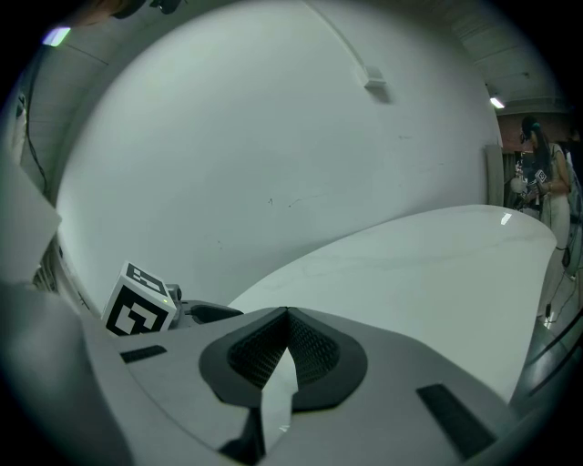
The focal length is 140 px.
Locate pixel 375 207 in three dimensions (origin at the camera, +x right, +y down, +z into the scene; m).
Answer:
(0.332, -0.120, 0.472)

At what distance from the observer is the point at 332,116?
0.363 meters

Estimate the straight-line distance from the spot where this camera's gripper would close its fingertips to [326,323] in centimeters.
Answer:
4.2

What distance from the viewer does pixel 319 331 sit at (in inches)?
2.74

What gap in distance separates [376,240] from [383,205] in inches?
6.94

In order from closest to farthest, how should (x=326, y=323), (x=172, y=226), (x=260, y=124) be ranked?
(x=326, y=323)
(x=260, y=124)
(x=172, y=226)

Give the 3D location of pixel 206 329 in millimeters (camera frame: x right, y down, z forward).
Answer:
(-47, 51, 63)

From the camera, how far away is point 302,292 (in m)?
0.312

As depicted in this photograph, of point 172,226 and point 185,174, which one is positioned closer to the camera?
point 185,174

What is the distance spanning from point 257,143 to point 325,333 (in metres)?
0.505

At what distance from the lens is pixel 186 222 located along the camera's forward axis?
46.3cm

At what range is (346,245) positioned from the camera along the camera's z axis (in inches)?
17.37

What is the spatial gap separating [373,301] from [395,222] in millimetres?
395

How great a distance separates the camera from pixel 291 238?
0.498 meters

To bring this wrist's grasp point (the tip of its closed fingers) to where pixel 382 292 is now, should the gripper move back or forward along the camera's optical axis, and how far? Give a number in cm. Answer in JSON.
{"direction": "forward", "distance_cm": 12.2}

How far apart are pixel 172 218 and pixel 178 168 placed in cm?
19.8

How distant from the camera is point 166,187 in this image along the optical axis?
1.351 ft

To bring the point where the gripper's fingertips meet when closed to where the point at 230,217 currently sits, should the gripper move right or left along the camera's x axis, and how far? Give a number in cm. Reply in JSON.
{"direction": "left", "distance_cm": 20.5}

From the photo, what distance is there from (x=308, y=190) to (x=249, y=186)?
0.200 metres

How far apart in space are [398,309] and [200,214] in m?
0.620

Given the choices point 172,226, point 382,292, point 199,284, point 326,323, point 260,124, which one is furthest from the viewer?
point 199,284

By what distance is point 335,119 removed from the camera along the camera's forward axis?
1.205 ft

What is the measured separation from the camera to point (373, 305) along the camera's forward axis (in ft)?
0.692

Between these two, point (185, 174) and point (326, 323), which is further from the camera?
point (185, 174)

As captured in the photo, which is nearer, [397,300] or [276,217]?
[397,300]

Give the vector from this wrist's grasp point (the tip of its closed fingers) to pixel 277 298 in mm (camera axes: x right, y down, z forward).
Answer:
(-22, 93, 218)

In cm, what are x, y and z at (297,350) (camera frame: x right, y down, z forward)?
(0.6, 8.3, 8.6)
